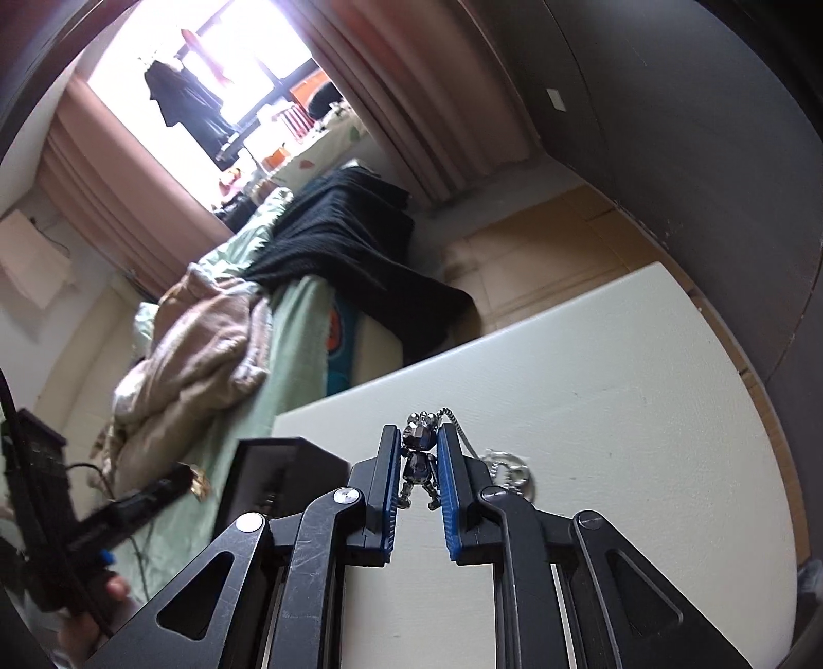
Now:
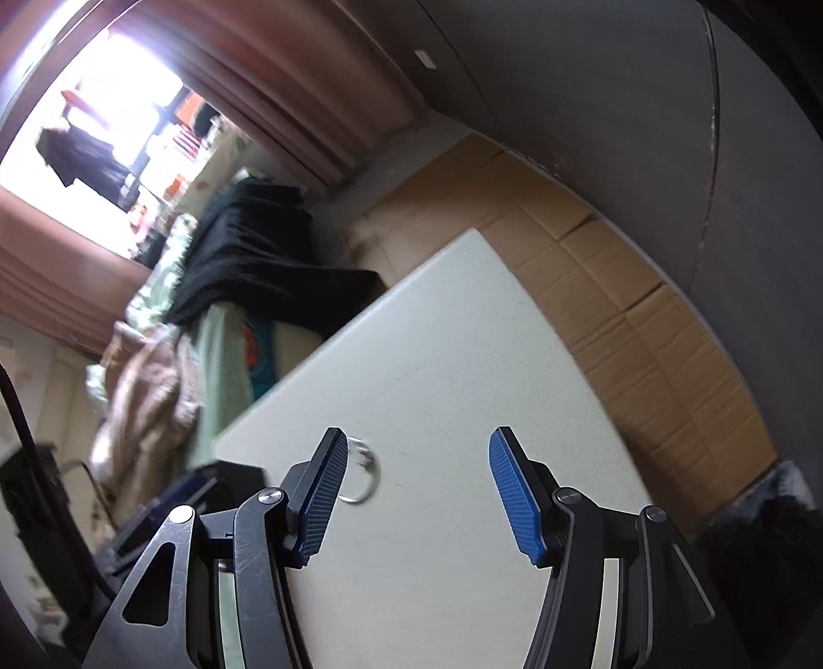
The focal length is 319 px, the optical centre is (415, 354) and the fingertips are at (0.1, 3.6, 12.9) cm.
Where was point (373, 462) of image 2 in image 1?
[529, 483]
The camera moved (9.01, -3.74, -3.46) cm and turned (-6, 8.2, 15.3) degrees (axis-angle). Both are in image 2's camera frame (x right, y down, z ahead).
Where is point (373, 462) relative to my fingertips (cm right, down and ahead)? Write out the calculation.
In image 1: (529, 483)
Lens distortion: too large to triangulate
Depth by eye: about 22.6 cm
Right of the camera: about -3.2 cm
Down from the camera: about 8.1 cm
Offset = (right, down, depth) - fingertips = (-3.2, 8.1, 22.6) - (0.1, 3.6, 12.9) = (-3.3, 4.5, 9.7) cm
Between the fingers? no
